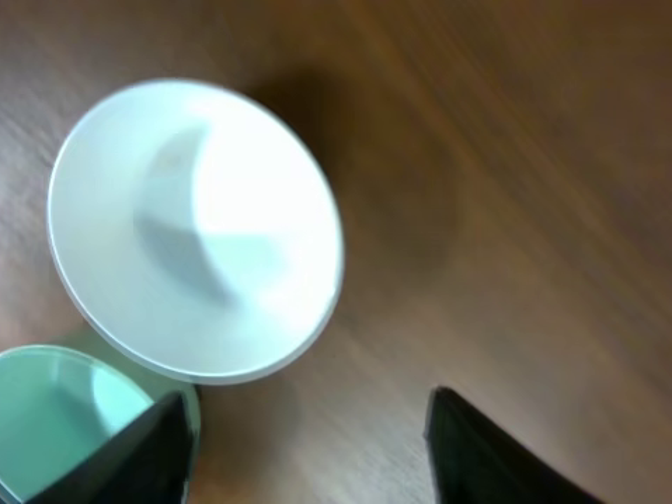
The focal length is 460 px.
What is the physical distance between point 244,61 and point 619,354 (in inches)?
8.33

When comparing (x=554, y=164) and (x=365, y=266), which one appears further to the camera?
(x=365, y=266)

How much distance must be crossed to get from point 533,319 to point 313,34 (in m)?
0.16

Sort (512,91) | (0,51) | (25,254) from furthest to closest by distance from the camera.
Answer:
(25,254)
(0,51)
(512,91)

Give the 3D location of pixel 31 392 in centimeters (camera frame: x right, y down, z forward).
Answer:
(-17.8, 8.2, 25.6)

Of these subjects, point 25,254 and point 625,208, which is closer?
point 625,208

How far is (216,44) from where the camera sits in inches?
7.55

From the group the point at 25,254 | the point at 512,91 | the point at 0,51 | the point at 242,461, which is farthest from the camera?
the point at 242,461

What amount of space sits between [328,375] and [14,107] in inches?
8.05

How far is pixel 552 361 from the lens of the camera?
0.711 ft

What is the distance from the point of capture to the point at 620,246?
19.6 cm

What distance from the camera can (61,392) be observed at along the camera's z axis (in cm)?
26.5

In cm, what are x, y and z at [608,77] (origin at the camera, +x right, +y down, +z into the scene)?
(10.3, -6.6, 17.7)

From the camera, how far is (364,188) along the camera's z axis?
0.20 metres

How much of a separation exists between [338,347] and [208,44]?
153 millimetres

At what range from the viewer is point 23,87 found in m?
0.21

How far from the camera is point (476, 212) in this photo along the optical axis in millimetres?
200

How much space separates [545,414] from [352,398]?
94 millimetres

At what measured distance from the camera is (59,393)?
0.27m

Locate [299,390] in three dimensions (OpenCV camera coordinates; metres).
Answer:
(-0.020, 0.074, 0.241)

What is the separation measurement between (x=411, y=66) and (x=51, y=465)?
303 millimetres

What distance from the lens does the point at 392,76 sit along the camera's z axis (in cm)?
18.7
